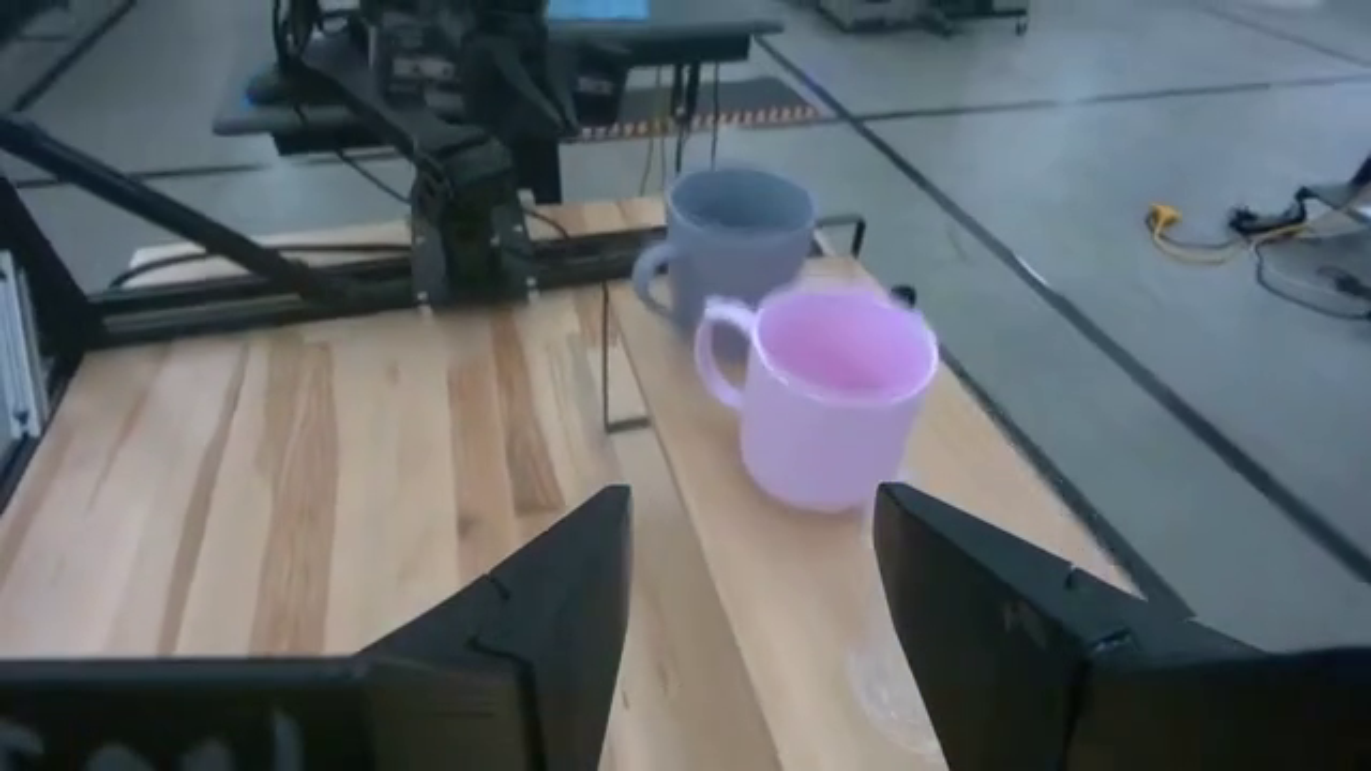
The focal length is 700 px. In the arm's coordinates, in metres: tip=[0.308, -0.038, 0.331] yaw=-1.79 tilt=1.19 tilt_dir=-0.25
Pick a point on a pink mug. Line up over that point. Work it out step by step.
Pink mug: at (840, 345)
Going straight down, the gripper lands: below the picture
Offset right in the picture: about 0.078 m
Offset up in the picture: about 0.211 m
Picture right, in the arm's axes = (cos(yaw), sin(yaw)) = (cos(-1.79), sin(-1.79)) = (-0.217, -0.976)
Picture up, in the arm's axes = (-sin(yaw), cos(yaw)) = (0.976, -0.217)
Move = offset right * picture right + offset up * picture up = 0.078 * (-0.217, -0.976) + 0.211 * (0.976, -0.217) = (0.189, -0.122) m
Goal = tip + move = (0.308, -0.038) + (0.189, -0.122) = (0.497, -0.160) m
Length of the move = sqrt(0.189^2 + (-0.122)^2) = 0.225 m
Lined up before the move (within 0.02 m)? 0.225 >= 0.02, so no
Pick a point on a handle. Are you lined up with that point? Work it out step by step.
Handle: at (725, 311)
Going straight down, the gripper lands: below the picture
Offset right in the picture: about 0.018 m
Offset up in the picture: about 0.219 m
Picture right, in the arm's axes = (cos(yaw), sin(yaw)) = (cos(-1.79), sin(-1.79)) = (-0.217, -0.976)
Picture up, in the arm's axes = (-sin(yaw), cos(yaw)) = (0.976, -0.217)
Move = offset right * picture right + offset up * picture up = 0.018 * (-0.217, -0.976) + 0.219 * (0.976, -0.217) = (0.210, -0.065) m
Goal = tip + move = (0.308, -0.038) + (0.210, -0.065) = (0.518, -0.103) m
Length of the move = sqrt(0.210^2 + (-0.065)^2) = 0.220 m
Lined up (within 0.02 m)? 0.220 >= 0.02, so no
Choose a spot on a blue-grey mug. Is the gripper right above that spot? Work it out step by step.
Blue-grey mug: at (731, 253)
Going straight down, the gripper lands: below the picture
Offset right in the picture: about 0.022 m
Offset up in the picture: about 0.263 m
Picture right, in the arm's axes = (cos(yaw), sin(yaw)) = (cos(-1.79), sin(-1.79)) = (-0.217, -0.976)
Picture up, in the arm's axes = (-sin(yaw), cos(yaw)) = (0.976, -0.217)
Move = offset right * picture right + offset up * picture up = 0.022 * (-0.217, -0.976) + 0.263 * (0.976, -0.217) = (0.252, -0.079) m
Goal = tip + move = (0.308, -0.038) + (0.252, -0.079) = (0.560, -0.117) m
Length of the move = sqrt(0.252^2 + (-0.079)^2) = 0.264 m
Lined up (within 0.02 m)? 0.264 >= 0.02, so no
